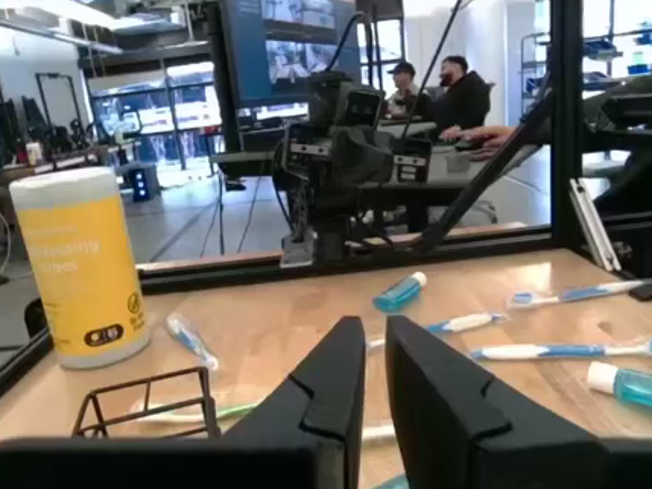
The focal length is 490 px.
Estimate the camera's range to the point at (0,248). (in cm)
It's roughly 428.4 centimetres from the lens.
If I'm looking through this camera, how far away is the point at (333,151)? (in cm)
It's 55.9 centimetres away.
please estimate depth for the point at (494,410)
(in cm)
It's about 6.4 centimetres away.
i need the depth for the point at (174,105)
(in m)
Its depth is about 5.195 metres.
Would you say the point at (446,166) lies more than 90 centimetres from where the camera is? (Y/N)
Y
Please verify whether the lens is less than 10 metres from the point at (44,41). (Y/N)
Y
